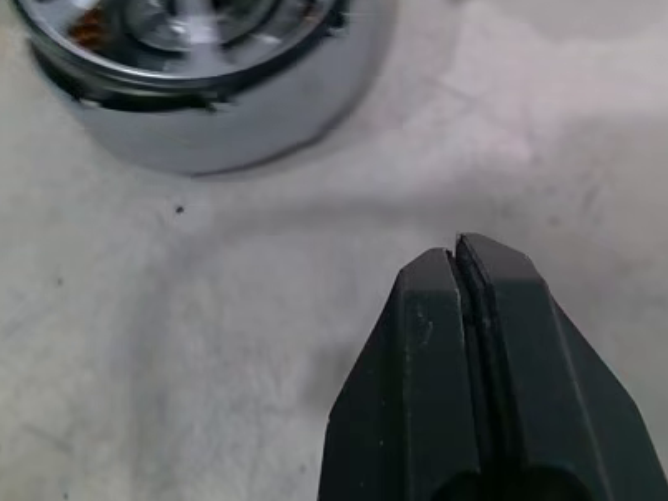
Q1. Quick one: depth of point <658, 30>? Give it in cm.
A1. 17.4 cm.

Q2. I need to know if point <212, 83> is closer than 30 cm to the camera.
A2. Yes.

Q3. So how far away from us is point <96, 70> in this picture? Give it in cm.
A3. 14.8 cm.

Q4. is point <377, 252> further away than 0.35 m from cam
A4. No.

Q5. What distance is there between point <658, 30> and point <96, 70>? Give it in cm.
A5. 14.8 cm.

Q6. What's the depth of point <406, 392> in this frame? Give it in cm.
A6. 6.5 cm.

